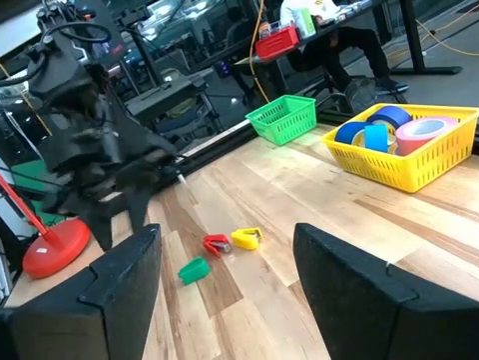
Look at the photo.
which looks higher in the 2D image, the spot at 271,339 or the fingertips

The fingertips

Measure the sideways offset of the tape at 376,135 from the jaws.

Right 206 millimetres

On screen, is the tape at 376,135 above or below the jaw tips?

Above

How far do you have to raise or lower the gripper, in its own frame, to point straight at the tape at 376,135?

Down 33 millimetres

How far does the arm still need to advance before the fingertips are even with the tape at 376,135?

299 millimetres

